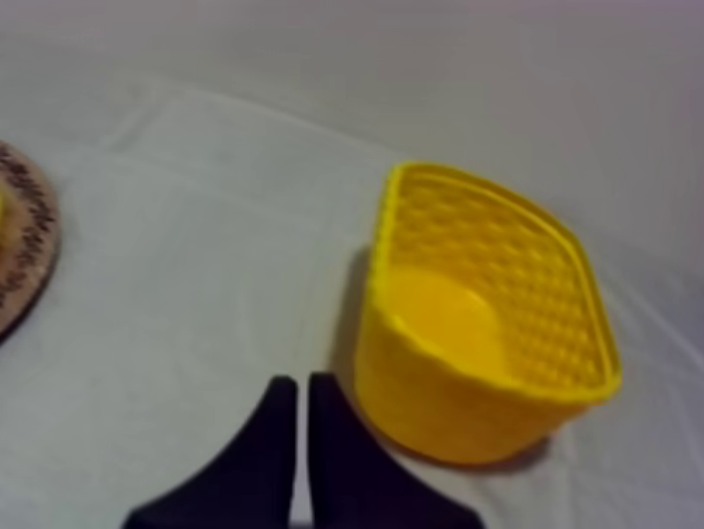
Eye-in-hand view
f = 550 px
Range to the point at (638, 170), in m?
About 0.675 m.
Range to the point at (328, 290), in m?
About 0.465 m.
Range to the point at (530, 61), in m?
About 0.617 m.
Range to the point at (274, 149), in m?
About 0.602 m.
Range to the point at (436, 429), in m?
About 0.340 m.
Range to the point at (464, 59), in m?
About 0.626 m.
